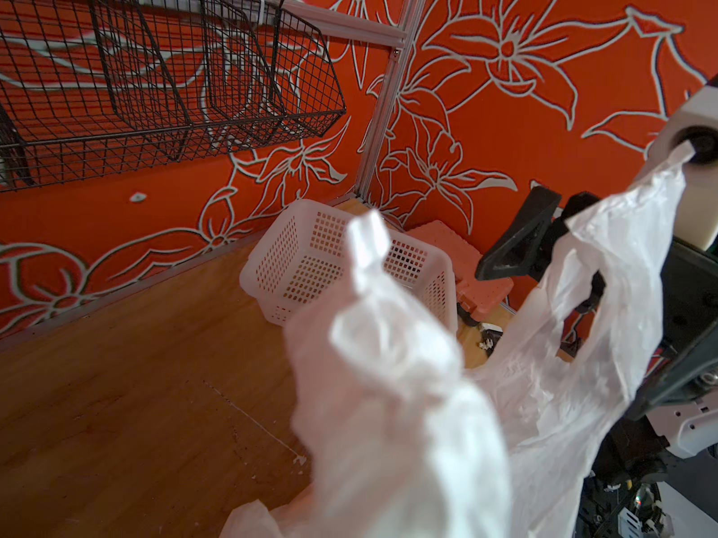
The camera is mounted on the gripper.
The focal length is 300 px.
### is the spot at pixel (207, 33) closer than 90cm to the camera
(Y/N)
Y

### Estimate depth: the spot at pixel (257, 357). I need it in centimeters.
~49cm

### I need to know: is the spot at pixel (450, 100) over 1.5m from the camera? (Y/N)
N

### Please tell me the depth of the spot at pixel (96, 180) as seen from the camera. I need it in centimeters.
~40cm

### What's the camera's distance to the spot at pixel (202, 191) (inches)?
~21in

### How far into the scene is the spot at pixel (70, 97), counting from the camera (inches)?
~13in

